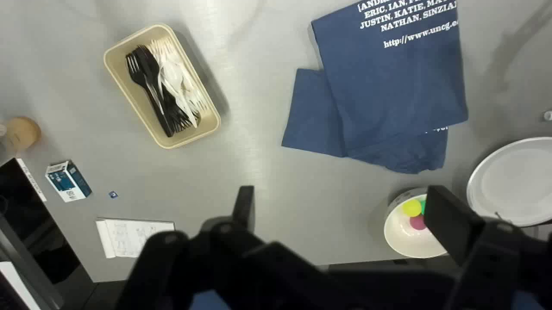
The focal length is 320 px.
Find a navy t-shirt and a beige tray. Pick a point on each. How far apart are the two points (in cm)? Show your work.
Navy t-shirt: pixel (388, 40), depth ≈ 57.5 cm
Beige tray: pixel (160, 30), depth ≈ 56.2 cm
Difference across the image ≈ 41.0 cm
Depth difference = 57.5 - 56.2 = 1.3 cm
Total distance = √(difference across the image² + depth difference²) = √(41.0² + 1.3²) = 41.0 cm
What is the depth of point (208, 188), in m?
0.763
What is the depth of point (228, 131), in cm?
68.7
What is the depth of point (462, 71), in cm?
59.5
